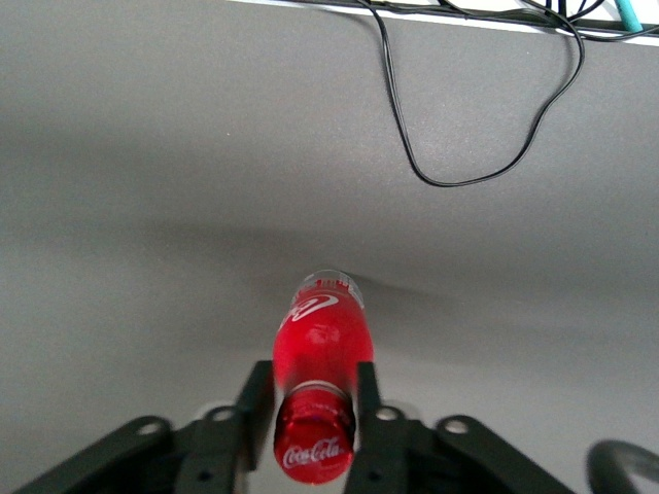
How far is it from pixel (x=612, y=120) over to the red cap located at (x=312, y=448)? Tell me briefly.
=> About 31.2 centimetres.
How far into the scene is the red cap located at (x=312, y=448), counting from the camera? Tell me briefly.
=> The red cap located at (x=312, y=448) sits about 12.8 centimetres away.
What's the range from the camera to pixel (x=278, y=290)? Tell me briefly.
=> Roughly 30.6 centimetres.
